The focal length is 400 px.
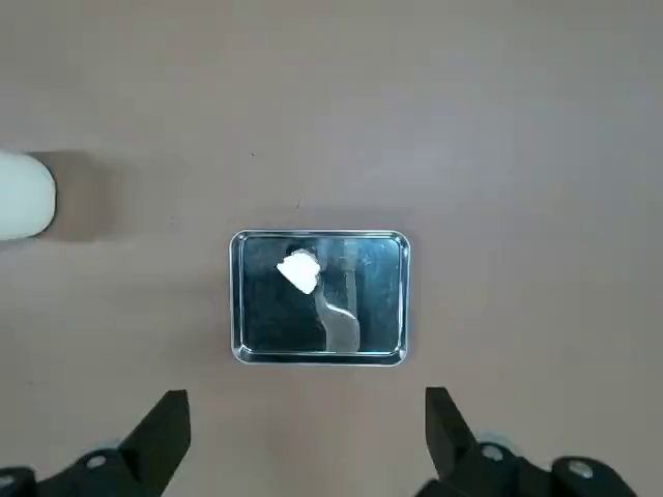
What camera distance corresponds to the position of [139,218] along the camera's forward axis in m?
0.611

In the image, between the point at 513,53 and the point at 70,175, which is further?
the point at 70,175

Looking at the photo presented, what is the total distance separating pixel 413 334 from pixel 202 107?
0.466 meters

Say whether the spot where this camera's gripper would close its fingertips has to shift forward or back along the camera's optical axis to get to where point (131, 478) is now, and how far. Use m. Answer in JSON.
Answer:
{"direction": "back", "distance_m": 0.068}

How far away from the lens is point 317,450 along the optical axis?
0.635 m

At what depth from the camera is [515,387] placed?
61.4 cm

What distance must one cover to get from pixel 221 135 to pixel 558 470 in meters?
0.592

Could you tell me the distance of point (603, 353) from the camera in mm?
603

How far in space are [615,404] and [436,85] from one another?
0.554 metres

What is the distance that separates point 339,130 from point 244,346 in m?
0.355

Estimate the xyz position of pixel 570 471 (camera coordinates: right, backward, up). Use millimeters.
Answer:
(53, -88, -49)

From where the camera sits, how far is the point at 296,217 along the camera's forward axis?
0.603 meters

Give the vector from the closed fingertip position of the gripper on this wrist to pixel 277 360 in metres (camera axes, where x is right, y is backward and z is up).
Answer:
(-0.077, -0.462, -0.116)

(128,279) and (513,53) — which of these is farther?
(128,279)

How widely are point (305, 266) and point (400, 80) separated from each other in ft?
0.995

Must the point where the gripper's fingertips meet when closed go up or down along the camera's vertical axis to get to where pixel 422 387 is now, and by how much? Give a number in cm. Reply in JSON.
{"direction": "down", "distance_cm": 15.9}

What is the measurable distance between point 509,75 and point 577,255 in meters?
0.282

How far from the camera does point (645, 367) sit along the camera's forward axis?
602 mm

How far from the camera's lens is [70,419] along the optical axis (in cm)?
64.5

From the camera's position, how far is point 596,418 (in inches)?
24.14

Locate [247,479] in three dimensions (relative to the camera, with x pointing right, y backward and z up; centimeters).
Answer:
(-13.9, -64.4, -37.2)

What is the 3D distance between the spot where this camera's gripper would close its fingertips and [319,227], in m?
0.457

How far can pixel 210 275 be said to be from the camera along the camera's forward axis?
0.616 meters

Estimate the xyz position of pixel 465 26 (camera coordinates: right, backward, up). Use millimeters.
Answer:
(189, -567, 319)
